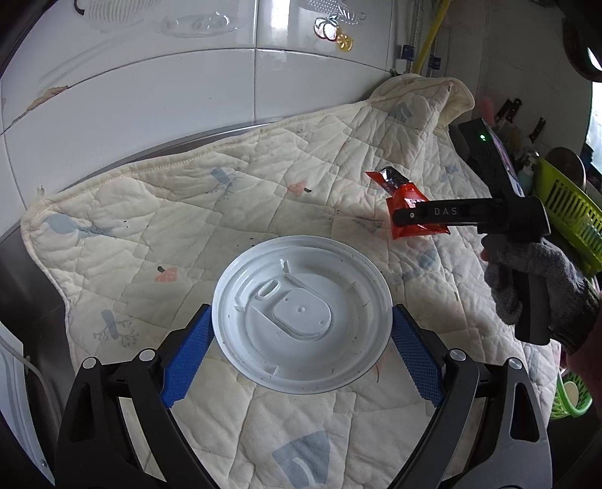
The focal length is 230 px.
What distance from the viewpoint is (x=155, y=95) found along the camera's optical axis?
0.173m

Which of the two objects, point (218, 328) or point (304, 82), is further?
point (304, 82)

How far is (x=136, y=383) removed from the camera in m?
0.050

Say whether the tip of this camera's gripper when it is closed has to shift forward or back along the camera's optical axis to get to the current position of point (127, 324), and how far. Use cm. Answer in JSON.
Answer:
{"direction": "forward", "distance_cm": 3.5}

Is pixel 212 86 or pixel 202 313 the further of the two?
pixel 212 86

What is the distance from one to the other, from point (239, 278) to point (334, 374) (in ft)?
0.229

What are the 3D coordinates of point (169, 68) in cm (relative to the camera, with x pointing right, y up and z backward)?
(-14.3, 18.7, -16.4)

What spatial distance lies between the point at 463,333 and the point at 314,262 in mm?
185

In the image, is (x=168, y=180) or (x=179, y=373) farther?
(x=168, y=180)

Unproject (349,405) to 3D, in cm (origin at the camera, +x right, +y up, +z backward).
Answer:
(3.4, -12.1, -13.9)

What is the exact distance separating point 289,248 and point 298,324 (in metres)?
0.042

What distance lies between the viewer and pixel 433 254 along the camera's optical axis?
0.270m

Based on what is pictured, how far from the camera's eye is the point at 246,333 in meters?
0.108

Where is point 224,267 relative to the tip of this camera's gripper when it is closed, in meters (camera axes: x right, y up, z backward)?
(-0.081, 0.009, -0.101)

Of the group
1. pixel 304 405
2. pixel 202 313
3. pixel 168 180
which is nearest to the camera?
pixel 202 313

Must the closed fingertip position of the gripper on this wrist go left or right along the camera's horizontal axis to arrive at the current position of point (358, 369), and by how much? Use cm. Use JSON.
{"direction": "right", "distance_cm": 2.6}

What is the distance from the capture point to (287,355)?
10.3cm

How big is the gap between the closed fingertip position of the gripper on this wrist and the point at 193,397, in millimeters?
115

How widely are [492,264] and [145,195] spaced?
0.352 meters

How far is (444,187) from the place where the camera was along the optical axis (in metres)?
0.411

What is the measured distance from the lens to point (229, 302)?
113mm

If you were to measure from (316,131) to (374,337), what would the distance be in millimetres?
304

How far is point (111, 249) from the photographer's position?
0.190 m

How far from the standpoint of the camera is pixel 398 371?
159 millimetres

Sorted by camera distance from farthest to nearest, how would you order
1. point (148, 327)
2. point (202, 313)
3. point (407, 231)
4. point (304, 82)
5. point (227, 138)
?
point (304, 82) → point (407, 231) → point (227, 138) → point (148, 327) → point (202, 313)

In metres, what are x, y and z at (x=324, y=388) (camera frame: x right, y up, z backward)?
(0.010, -0.066, -0.091)

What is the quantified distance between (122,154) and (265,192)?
0.192 m
